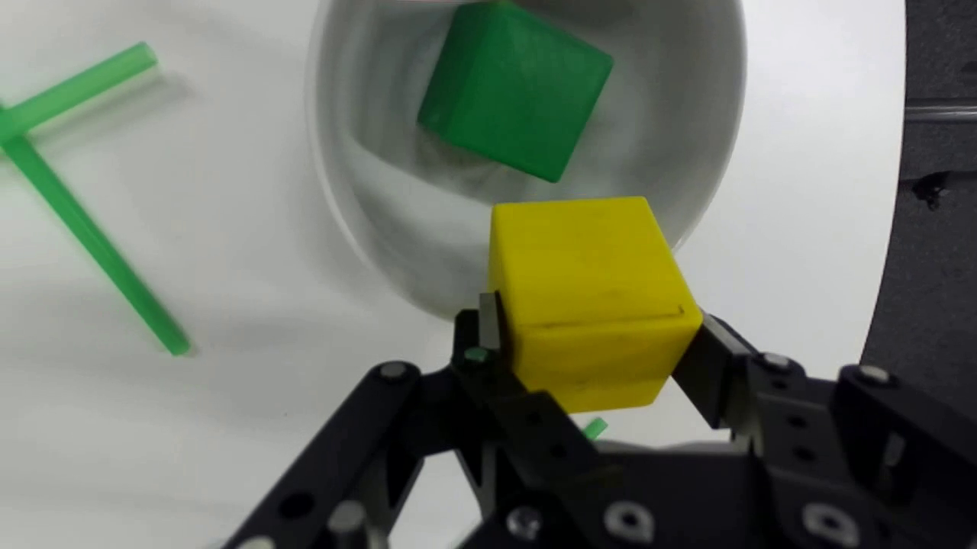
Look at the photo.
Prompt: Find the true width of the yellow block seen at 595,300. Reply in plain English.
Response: Approximately 5.2 cm.

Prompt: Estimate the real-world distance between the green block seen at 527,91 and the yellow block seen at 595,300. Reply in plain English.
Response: Straight line: 8.4 cm.

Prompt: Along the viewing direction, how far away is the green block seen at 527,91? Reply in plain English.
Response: About 18.4 cm from the camera.

